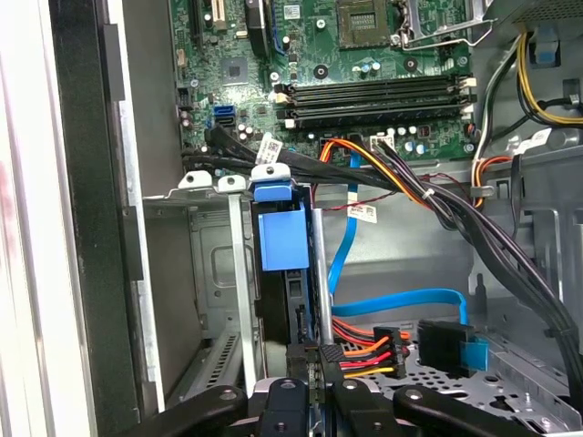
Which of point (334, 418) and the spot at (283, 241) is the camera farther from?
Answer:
The spot at (283, 241)
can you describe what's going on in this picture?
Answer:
it's a look inside an open desktop computer case, with a green circuit board at the top and bundles of black and coloured wires running across the metal frame. a blue plastic piece sits in the middle near some metal rails. dark gripper parts poke in from the bottom edge.
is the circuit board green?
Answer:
yep, it's green
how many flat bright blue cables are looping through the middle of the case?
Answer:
there's one flat blue cable.
